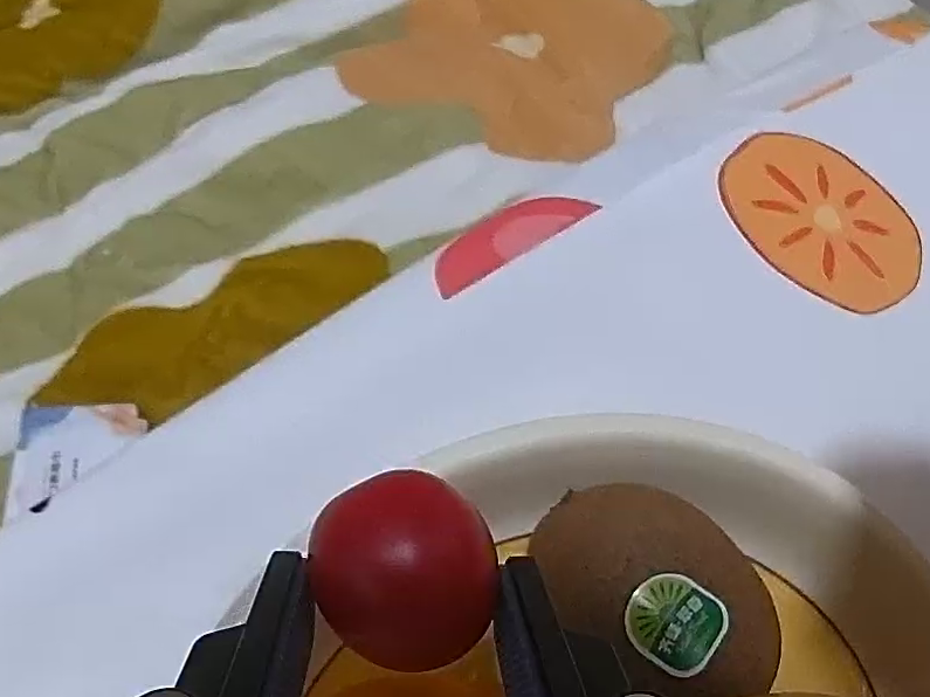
<question>If I'm facing the camera, should I look to my left or right of the kiwi to find the small red fruit at <399, 559>?</question>
<answer>Right</answer>
<question>Working leftmost-first in the camera view, which should be grasped before the other, the kiwi or the small red fruit at <399, 559>?</question>
<answer>The small red fruit</answer>
